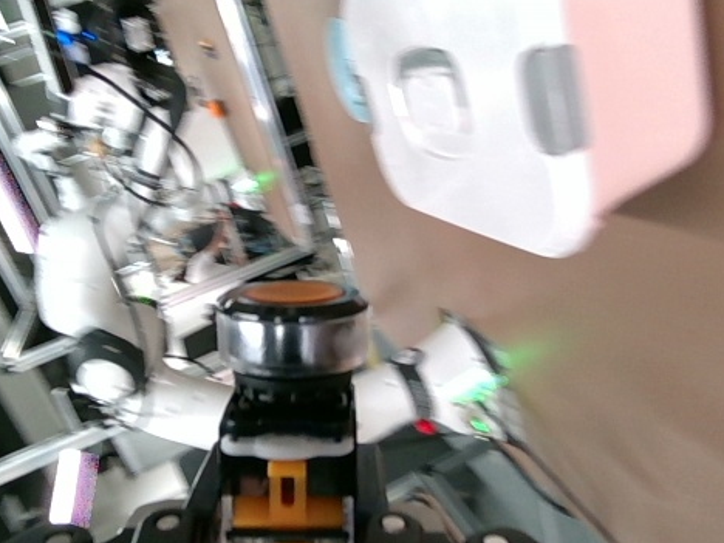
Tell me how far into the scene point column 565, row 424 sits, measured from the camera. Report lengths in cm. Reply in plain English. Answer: In camera coordinates, point column 565, row 424 has a depth of 86 centimeters.
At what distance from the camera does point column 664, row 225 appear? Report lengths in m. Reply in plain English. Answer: The range from the camera to point column 664, row 225 is 0.54 meters.
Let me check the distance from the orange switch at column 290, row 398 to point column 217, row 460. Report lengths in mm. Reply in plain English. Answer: Going straight from the orange switch at column 290, row 398 to point column 217, row 460 covers 28 millimeters.
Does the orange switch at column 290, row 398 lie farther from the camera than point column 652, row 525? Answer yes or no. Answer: no
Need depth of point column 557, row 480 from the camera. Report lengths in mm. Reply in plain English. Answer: From the viewpoint of this photo, point column 557, row 480 is 962 millimeters away.
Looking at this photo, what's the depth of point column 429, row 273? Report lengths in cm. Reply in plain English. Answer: From the viewpoint of this photo, point column 429, row 273 is 114 centimeters away.
